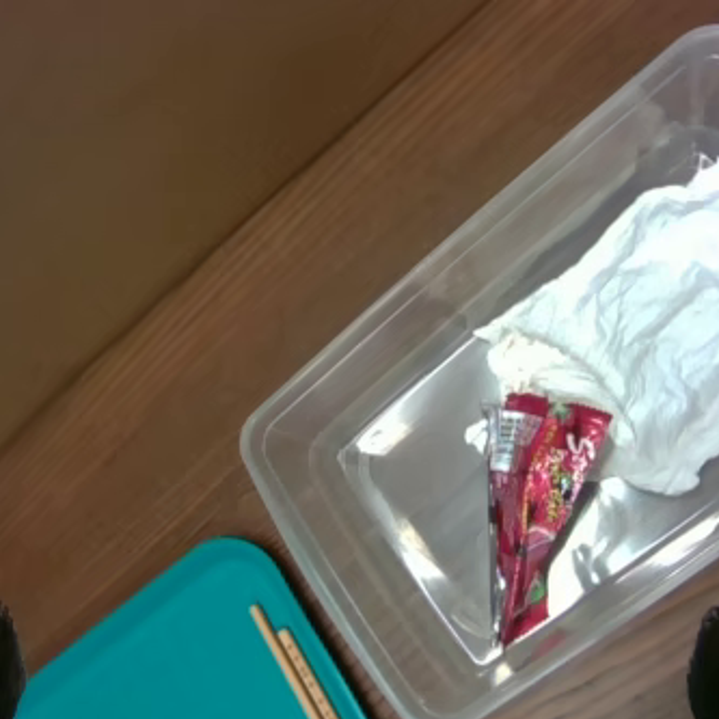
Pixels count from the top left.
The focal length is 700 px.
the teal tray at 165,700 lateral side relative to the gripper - left
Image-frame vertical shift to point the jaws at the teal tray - down
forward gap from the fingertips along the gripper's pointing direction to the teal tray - 27.5 cm
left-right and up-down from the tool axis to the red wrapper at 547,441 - 9.9 cm to the right and 10.6 cm down
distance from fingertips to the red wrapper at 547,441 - 28.7 cm
